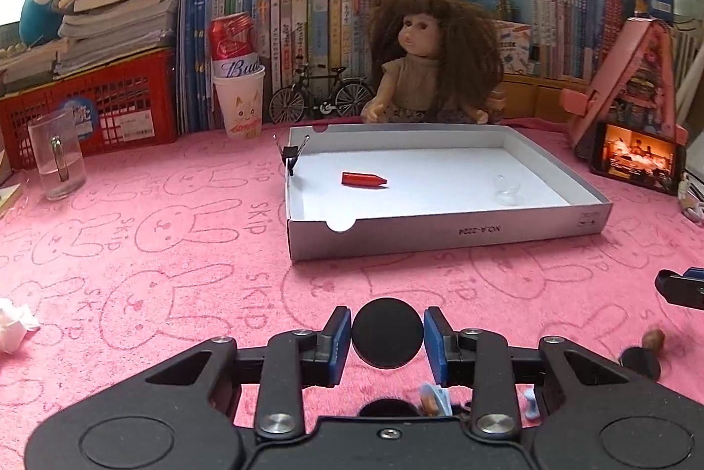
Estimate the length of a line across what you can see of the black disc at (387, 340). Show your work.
Real size ≈ 3.2 cm
Endpoints: (387, 297), (387, 369)
Size in pixels = 369 - 297 = 72 px
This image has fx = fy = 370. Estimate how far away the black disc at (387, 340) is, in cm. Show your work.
Distance from the camera = focal length × real size / size in pixels = 370 × 3.2 / 72 = 16.4 cm
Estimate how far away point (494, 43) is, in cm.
47.2
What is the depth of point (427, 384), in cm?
19.1
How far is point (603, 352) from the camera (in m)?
0.211
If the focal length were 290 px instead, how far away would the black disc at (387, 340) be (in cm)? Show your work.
Distance from the camera = focal length × real size / size in pixels = 290 × 3.2 / 72 = 12.9 cm
